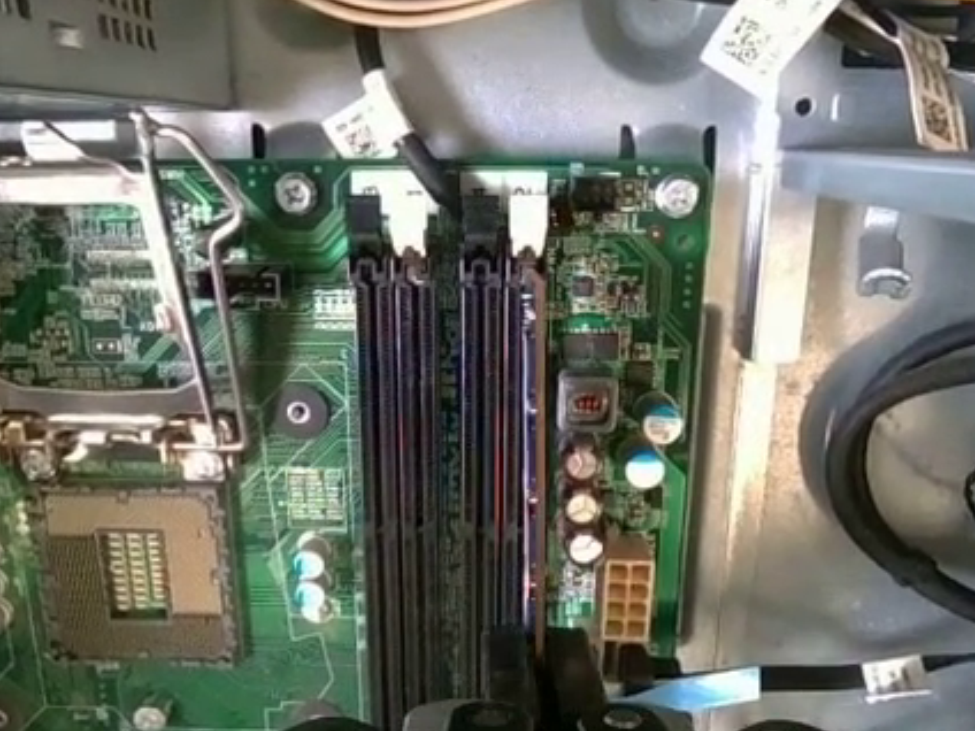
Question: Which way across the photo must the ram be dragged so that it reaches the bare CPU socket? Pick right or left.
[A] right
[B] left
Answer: B

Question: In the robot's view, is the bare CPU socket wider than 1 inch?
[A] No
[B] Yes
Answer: B

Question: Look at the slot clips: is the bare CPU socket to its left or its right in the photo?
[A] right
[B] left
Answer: B

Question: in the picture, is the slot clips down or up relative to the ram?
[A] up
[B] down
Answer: A

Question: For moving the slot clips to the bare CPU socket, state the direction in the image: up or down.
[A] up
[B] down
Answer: B

